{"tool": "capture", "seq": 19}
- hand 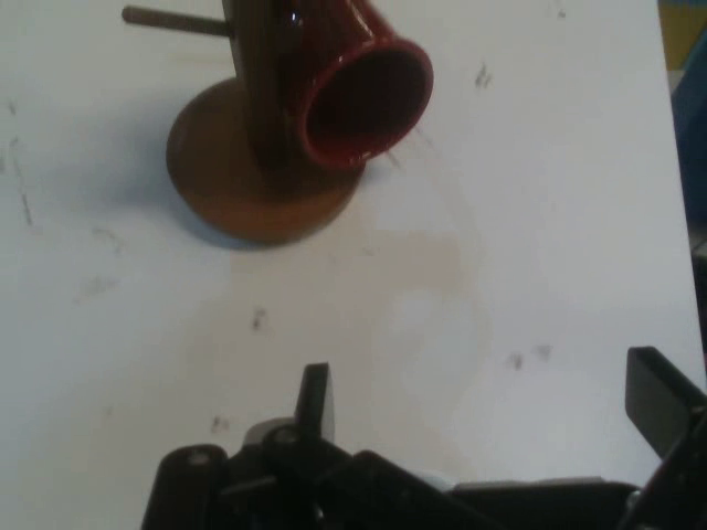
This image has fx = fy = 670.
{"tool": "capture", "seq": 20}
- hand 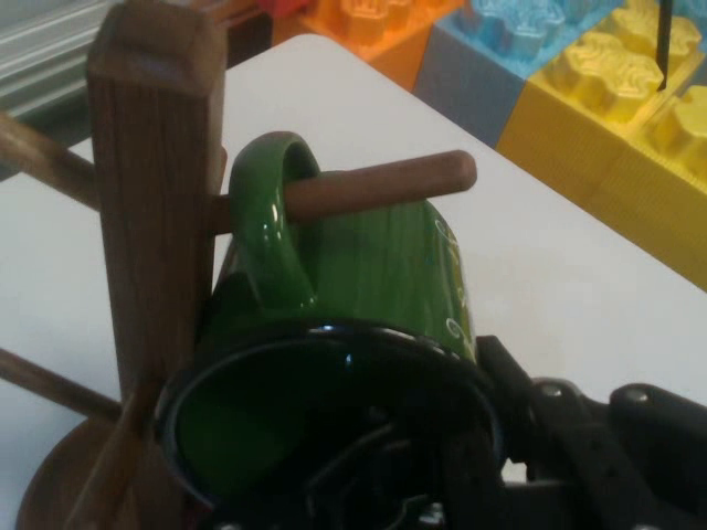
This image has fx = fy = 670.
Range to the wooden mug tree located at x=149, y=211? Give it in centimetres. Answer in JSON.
{"answer_cm": 14.2}
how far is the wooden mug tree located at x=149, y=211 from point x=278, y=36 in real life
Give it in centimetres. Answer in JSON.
{"answer_cm": 91.5}
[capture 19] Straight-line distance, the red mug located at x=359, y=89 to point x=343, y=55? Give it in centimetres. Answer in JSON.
{"answer_cm": 9.4}
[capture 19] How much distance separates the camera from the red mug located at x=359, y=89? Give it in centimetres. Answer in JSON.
{"answer_cm": 48.5}
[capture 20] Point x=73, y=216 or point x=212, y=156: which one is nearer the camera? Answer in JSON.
{"answer": "point x=212, y=156"}
